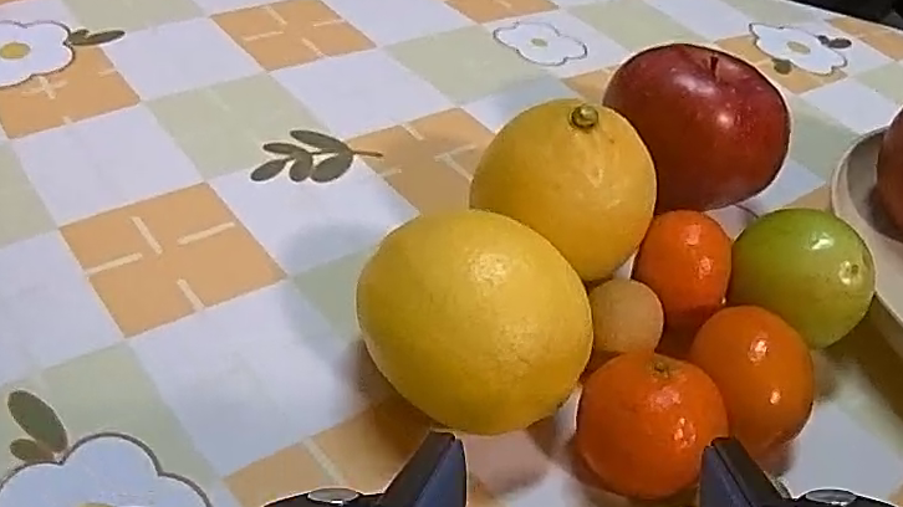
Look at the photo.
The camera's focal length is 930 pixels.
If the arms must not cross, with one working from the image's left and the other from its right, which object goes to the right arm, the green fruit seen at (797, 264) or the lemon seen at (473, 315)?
the green fruit

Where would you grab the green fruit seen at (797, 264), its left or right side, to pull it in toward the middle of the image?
left

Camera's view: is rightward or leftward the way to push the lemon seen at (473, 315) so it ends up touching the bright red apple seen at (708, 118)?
rightward

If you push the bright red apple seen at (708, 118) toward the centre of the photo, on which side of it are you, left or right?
right

